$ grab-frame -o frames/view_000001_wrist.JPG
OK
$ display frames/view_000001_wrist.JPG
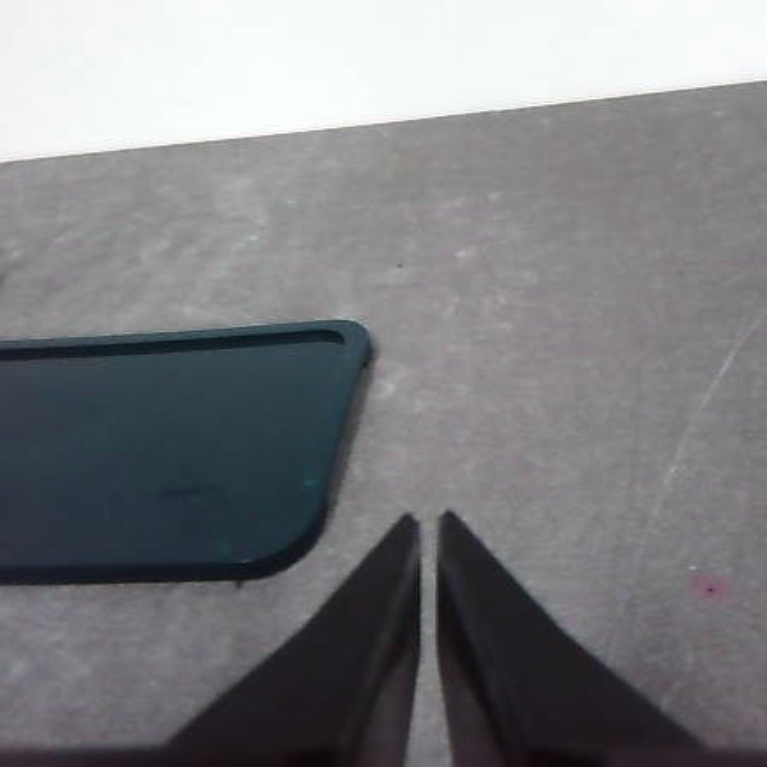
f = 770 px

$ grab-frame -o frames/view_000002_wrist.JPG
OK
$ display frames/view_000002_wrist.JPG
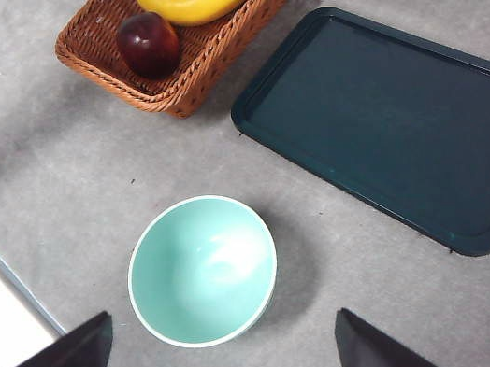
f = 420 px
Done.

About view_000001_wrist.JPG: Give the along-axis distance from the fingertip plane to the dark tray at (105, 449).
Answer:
204 millimeters
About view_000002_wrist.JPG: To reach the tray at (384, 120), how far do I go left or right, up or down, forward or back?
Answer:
Right: 144 millimeters, up: 21 millimeters and forward: 281 millimeters
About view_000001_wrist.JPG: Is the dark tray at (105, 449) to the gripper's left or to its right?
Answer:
Left
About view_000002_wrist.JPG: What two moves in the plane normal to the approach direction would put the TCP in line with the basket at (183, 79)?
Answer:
Left: 37 millimeters and up: 54 millimeters
